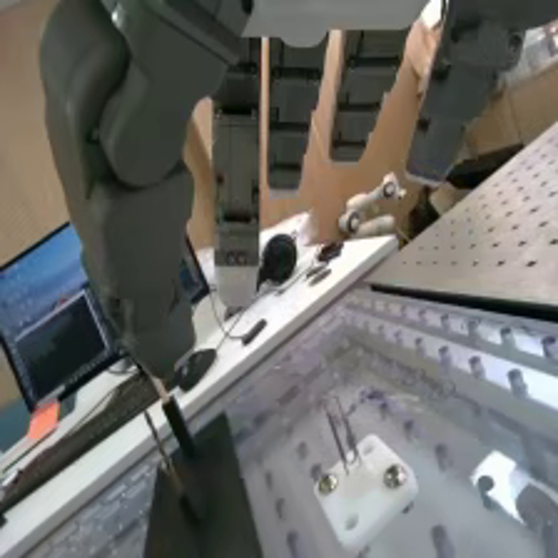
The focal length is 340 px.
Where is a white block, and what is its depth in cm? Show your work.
Location: (367, 489)
Edge pixels: (333, 463), (388, 521)
Size in pixels = √((388 - 333)² + (521 - 463)²) = 80 px
Actual size ≈ 3.8 cm
Distance = focal length × actual size / size in pixels = 340 × 3.8 / 80 = 16.1 cm
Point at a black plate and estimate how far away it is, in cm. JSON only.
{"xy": [212, 491], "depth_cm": 22.4}
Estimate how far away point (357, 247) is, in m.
0.84
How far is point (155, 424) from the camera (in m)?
0.64
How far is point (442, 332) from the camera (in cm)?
23.5
